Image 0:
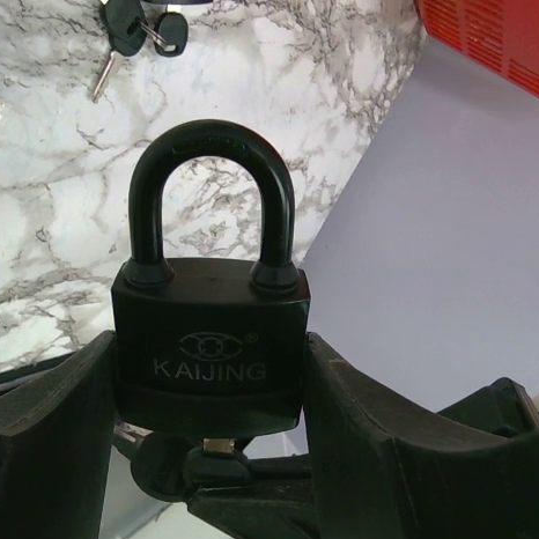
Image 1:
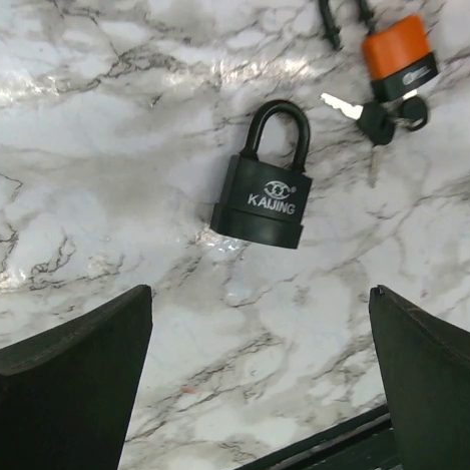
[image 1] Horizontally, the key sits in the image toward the right.
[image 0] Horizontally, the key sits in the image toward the left.
